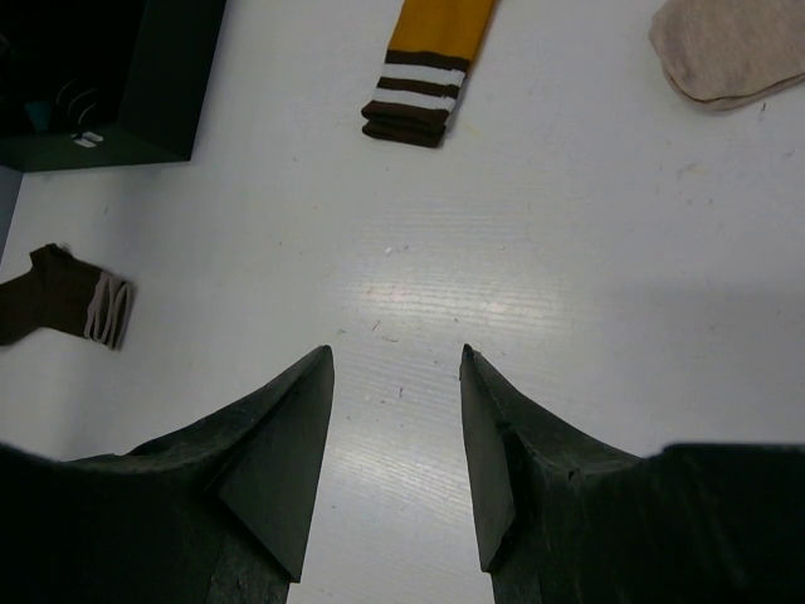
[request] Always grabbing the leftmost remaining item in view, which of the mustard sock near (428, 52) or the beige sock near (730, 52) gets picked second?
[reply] the beige sock
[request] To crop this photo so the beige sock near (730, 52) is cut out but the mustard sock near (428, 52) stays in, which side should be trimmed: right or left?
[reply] right
